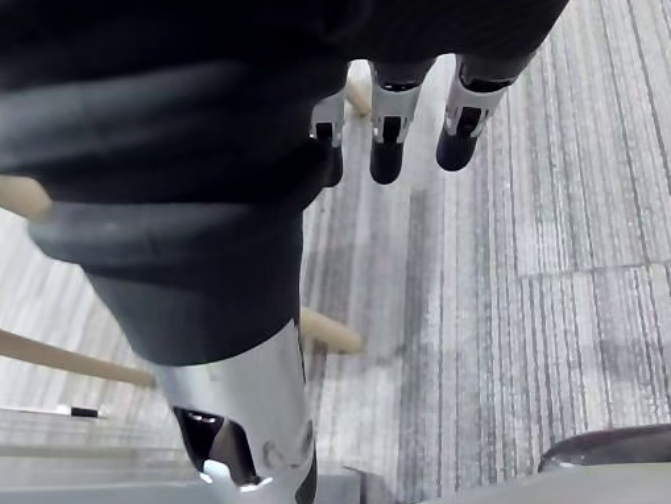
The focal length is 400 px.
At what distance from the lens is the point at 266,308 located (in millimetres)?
60

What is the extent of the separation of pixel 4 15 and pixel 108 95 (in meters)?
0.01

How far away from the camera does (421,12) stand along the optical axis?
6.4 centimetres

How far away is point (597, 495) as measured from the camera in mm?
115

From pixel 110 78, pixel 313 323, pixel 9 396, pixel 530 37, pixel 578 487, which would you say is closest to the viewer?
pixel 110 78

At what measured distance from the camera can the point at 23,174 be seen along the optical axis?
0.158 ft

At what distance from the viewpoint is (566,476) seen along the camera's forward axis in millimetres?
133

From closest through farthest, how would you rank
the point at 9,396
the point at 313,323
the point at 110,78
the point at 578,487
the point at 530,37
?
the point at 110,78 < the point at 530,37 < the point at 578,487 < the point at 313,323 < the point at 9,396

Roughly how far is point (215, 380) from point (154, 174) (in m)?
0.03

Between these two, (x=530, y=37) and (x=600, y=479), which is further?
(x=600, y=479)

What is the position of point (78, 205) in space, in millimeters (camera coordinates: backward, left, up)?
(-49, 32, 6)

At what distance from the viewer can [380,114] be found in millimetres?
158

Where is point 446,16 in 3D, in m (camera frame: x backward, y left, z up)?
(-0.066, -0.018, 0.038)

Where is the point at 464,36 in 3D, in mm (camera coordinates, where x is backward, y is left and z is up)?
(-73, -23, 39)

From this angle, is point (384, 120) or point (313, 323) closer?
point (384, 120)

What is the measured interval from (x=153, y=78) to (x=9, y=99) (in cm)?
1.7

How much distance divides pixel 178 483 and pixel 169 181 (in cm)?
25.7

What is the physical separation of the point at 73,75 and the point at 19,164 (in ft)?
0.05

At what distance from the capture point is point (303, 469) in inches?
2.97

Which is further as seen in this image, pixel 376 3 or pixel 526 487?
pixel 526 487

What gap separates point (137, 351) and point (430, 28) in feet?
0.23

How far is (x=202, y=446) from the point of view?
0.06 m

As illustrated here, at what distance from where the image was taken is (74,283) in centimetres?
89.6
